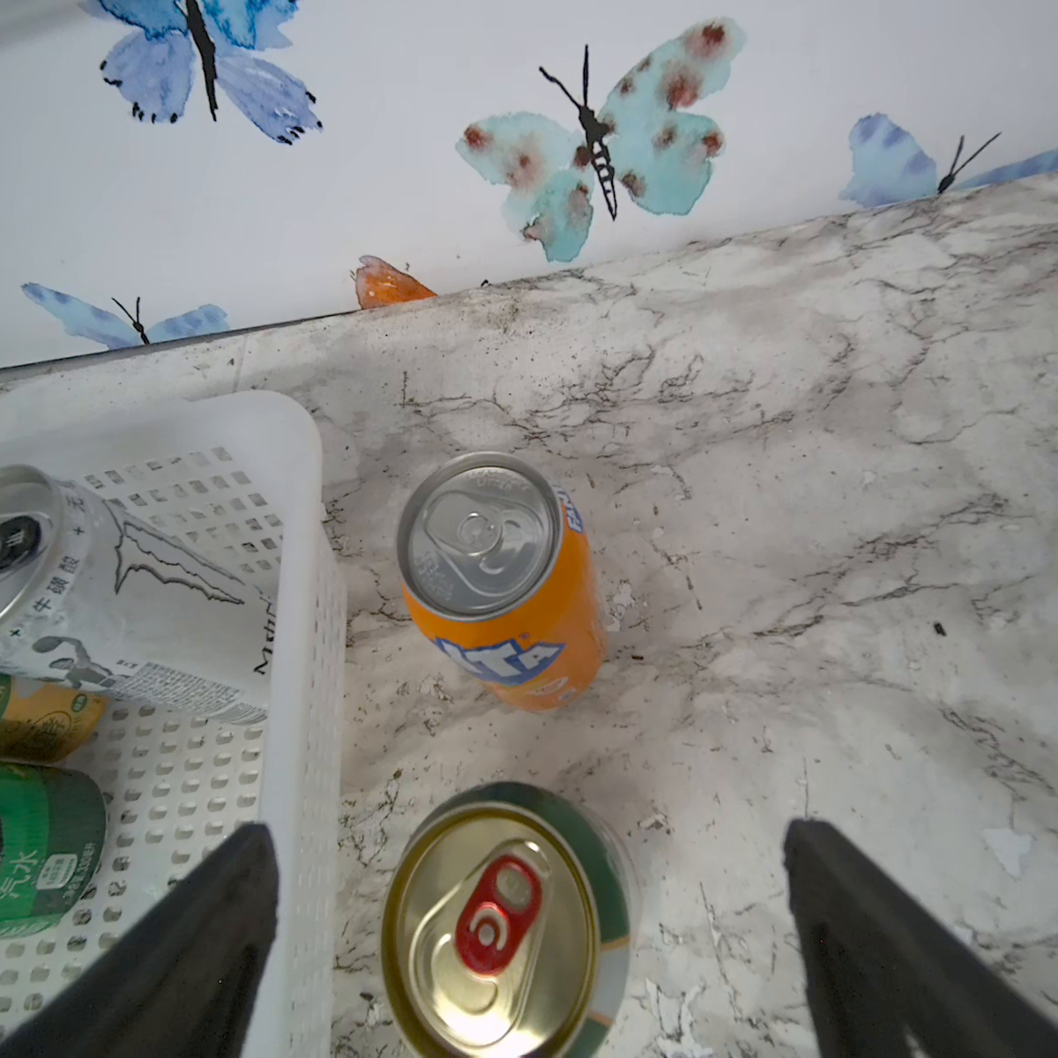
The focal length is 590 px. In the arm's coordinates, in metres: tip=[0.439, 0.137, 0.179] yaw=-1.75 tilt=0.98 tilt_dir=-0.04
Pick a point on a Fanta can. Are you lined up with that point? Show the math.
Fanta can: at (501, 588)
Where the gripper would land, going straight down: (565, 867)
Error right in the image ≈ -0.017 m
Error up in the image ≈ 0.068 m
Image right, in the arm's axes = (cos(yaw), sin(yaw)) = (cos(-1.75), sin(-1.75)) = (-0.178, -0.984)
Image up, in the arm's axes = (-sin(yaw), cos(yaw)) = (0.984, -0.178)
Move = error right · image right + error up · image up = -0.017 · (-0.178, -0.984) + 0.068 · (0.984, -0.178) = (0.070, 0.005) m
New position = tip + move = (0.439, 0.137) + (0.070, 0.005) = (0.509, 0.142) m
Distance to move = √(0.070² + 0.005²) = 0.070 m
Lined up (within 0.02 m)? 0.070 ≥ 0.02, so no
